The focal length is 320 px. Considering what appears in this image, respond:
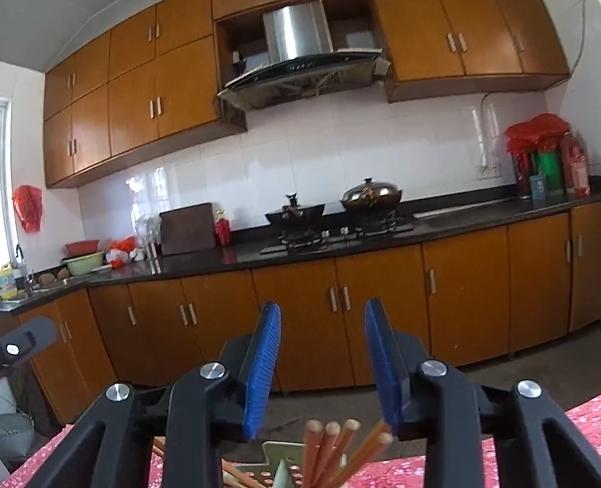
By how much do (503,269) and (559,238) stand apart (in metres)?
0.340

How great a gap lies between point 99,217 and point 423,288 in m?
2.368

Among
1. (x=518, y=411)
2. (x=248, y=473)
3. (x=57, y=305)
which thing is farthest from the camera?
(x=57, y=305)

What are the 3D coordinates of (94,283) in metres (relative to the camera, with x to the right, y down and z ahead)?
(-1.232, 0.251, 1.635)

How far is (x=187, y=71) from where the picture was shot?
1530 mm

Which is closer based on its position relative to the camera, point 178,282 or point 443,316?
point 443,316

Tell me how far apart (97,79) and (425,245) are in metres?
2.234

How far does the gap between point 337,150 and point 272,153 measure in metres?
0.394

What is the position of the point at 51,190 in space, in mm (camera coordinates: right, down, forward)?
(-1953, -385, 1938)

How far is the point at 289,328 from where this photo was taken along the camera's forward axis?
143.5 centimetres

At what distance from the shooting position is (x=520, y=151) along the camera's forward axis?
148.6 centimetres

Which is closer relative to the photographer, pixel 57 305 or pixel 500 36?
pixel 500 36

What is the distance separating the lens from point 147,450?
6.8cm

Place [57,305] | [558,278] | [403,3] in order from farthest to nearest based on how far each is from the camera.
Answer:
[57,305] → [403,3] → [558,278]

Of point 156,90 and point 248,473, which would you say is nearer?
point 248,473

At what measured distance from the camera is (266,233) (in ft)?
6.393

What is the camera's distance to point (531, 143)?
1.397 metres

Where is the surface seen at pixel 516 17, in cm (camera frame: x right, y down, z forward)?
(118.8, -125.7, 115.4)

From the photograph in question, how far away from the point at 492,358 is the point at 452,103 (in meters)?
1.478

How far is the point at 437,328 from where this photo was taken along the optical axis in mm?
1321

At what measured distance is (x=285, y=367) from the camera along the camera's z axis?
1.479 metres

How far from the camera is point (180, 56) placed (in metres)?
1.522

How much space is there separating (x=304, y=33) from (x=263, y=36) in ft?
1.529
